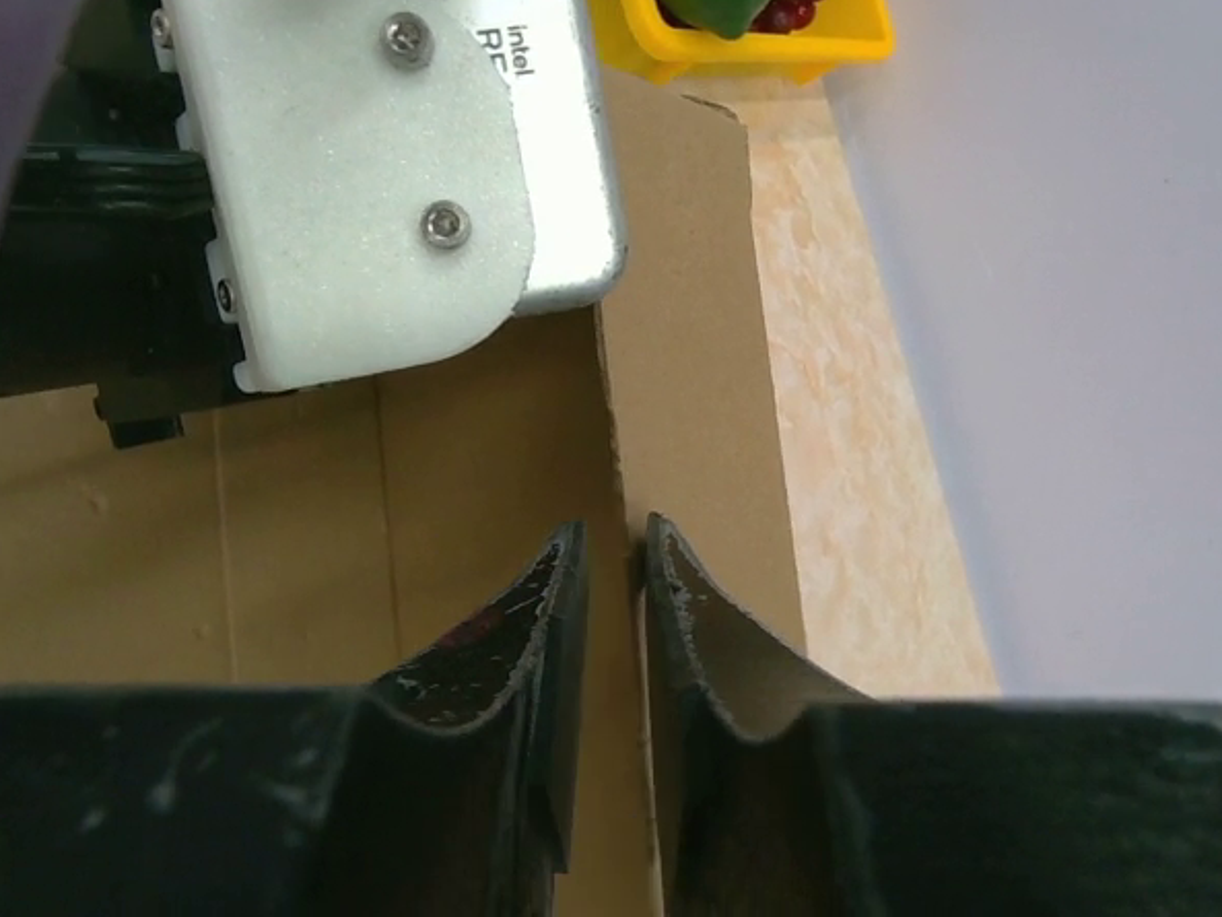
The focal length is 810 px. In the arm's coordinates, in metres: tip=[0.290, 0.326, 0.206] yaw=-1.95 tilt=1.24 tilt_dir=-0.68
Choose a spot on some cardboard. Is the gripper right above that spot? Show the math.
Cardboard: at (303, 540)
Where the gripper would land: (291, 580)
Gap right in the picture ≈ 0.001 m
Gap up in the picture ≈ 0.013 m
Picture right, in the arm's axes = (cos(yaw), sin(yaw)) = (cos(-1.95), sin(-1.95)) = (-0.370, -0.929)
Picture up, in the arm's axes = (-sin(yaw), cos(yaw)) = (0.929, -0.370)
Move = gap right * picture right + gap up * picture up = 0.001 * (-0.370, -0.929) + 0.013 * (0.929, -0.370) = (0.012, -0.006) m
Target = tip + move = (0.290, 0.326) + (0.012, -0.006) = (0.302, 0.320) m
Length of the move = sqrt(0.012^2 + (-0.006)^2) = 0.013 m
Lined up (within 0.02 m)? 0.013 < 0.02, so yes
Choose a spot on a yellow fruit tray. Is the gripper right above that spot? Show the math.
Yellow fruit tray: at (639, 42)
Where the gripper would land: (291, 580)
Gap right in the picture ≈ 0.120 m
Gap up in the picture ≈ 0.256 m
Picture right, in the arm's axes = (cos(yaw), sin(yaw)) = (cos(-1.95), sin(-1.95)) = (-0.370, -0.929)
Picture up, in the arm's axes = (-sin(yaw), cos(yaw)) = (0.929, -0.370)
Move = gap right * picture right + gap up * picture up = 0.120 * (-0.370, -0.929) + 0.256 * (0.929, -0.370) = (0.193, -0.206) m
Target = tip + move = (0.290, 0.326) + (0.193, -0.206) = (0.483, 0.120) m
Length of the move = sqrt(0.193^2 + (-0.206)^2) = 0.282 m
Lined up (within 0.02 m)? 0.282 >= 0.02, so no
